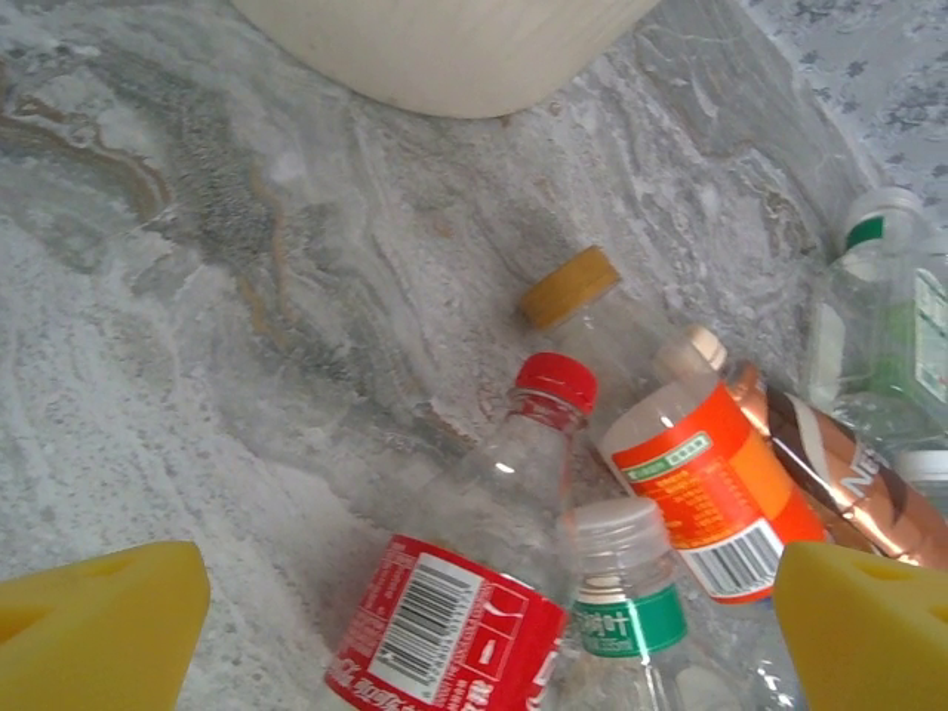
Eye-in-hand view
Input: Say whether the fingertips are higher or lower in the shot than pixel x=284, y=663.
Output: higher
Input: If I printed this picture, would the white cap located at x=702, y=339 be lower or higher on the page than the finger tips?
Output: higher
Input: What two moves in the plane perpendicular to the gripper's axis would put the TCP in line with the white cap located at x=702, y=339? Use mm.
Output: right: 98 millimetres, down: 36 millimetres
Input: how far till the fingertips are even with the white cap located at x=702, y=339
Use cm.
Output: around 17.4 centimetres
